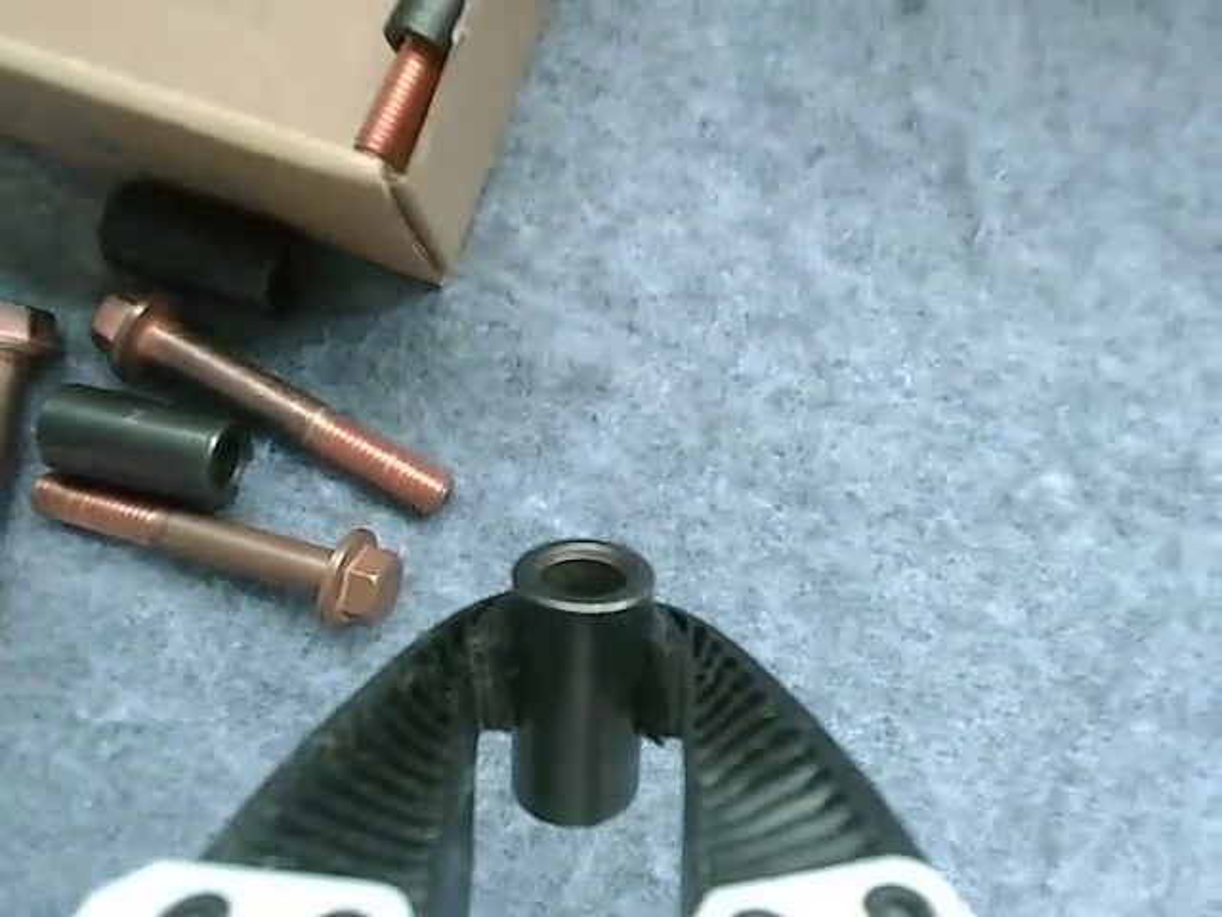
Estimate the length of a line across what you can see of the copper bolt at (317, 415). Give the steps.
Physical span ≈ 7.3 cm
Endpoints: (94, 315), (449, 475)
Span in the image = √((449 - 94)² + (475 - 315)²) = 389 px
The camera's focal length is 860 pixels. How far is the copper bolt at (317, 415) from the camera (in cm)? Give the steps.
Depth = focal length × physical span / span in the image = 860 × 7.3 / 389 = 16.1 cm
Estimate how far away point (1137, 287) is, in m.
0.185
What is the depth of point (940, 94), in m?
0.188
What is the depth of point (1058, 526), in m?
0.180
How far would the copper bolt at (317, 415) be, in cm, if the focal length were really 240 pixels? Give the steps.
Depth = focal length × physical span / span in the image = 240 × 7.3 / 389 = 4.5 cm
